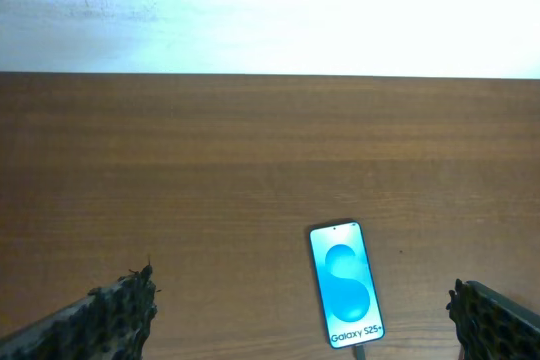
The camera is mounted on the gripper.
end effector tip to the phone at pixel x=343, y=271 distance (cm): 36.8
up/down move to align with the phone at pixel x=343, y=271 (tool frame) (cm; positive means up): -23.8
